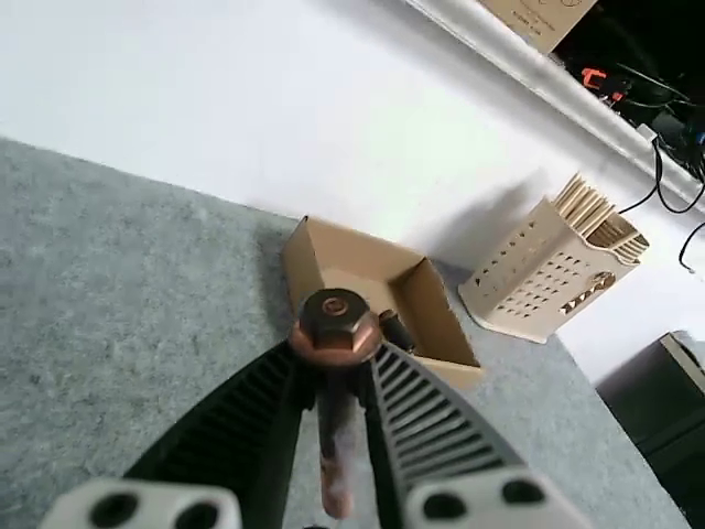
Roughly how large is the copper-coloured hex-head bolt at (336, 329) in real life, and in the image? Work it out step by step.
Actual size ≈ 2.0 cm
Edge pixels: (300, 313), (377, 347)
Size in the image = √((377 - 300)² + (347 - 313)²) = 84 px
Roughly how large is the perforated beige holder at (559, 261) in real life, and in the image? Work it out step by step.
Actual size ≈ 19.2 cm
Edge pixels: (492, 330), (612, 210)
Size in the image = √((612 - 492)² + (330 - 210)²) = 170 px
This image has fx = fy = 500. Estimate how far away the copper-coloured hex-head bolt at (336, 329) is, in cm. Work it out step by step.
Distance from the camera = focal length × actual size / size in the image = 500 × 2.0 / 84 = 11.9 cm
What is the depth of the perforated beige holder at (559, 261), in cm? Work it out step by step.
Distance from the camera = focal length × actual size / size in the image = 500 × 19.2 / 170 = 56.5 cm
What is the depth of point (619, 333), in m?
0.964
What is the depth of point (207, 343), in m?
0.353
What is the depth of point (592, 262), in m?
0.554
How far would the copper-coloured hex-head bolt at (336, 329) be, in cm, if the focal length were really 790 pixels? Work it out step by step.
Distance from the camera = focal length × actual size / size in the image = 790 × 2.0 / 84 = 18.8 cm
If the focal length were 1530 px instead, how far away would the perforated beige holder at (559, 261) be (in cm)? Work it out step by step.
Distance from the camera = focal length × actual size / size in the image = 1530 × 19.2 / 170 = 172.8 cm
